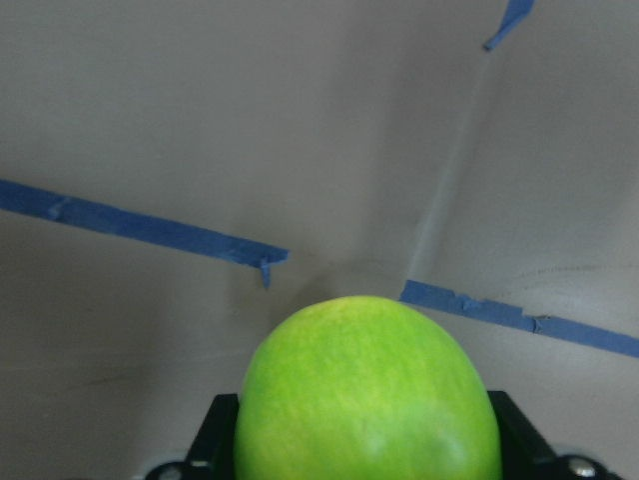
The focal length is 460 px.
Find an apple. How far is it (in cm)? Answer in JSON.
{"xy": [360, 390], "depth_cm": 12.8}
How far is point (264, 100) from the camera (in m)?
0.16
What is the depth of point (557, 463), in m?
0.11
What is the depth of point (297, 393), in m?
0.13
